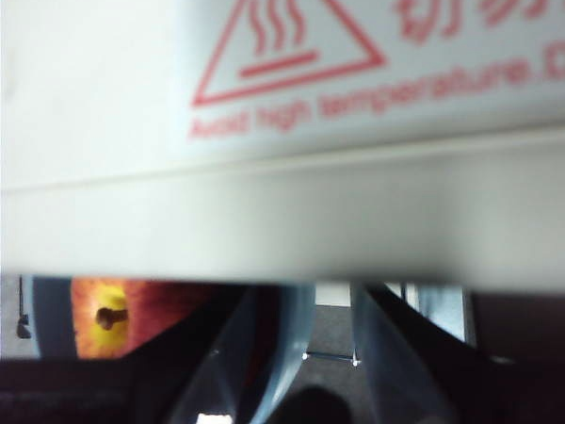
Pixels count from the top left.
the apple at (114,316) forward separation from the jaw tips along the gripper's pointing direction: 0.010 metres
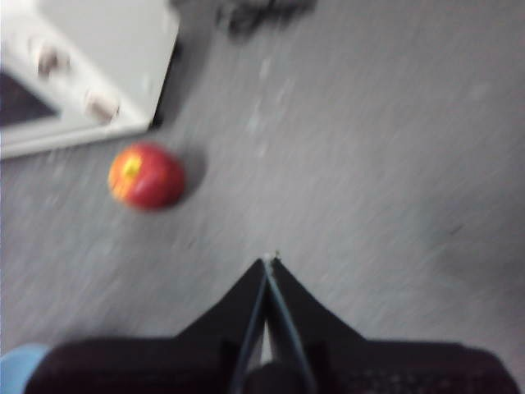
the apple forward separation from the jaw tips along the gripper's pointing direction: 0.241 metres
